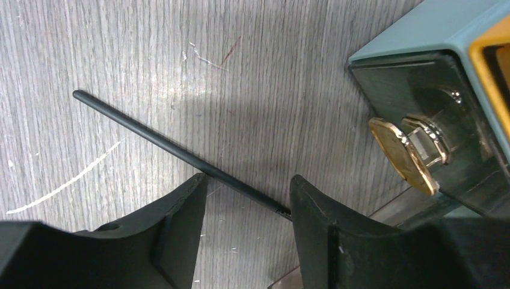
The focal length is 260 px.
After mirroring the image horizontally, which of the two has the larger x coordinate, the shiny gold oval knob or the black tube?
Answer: the black tube
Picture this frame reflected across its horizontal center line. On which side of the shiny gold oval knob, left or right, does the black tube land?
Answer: left
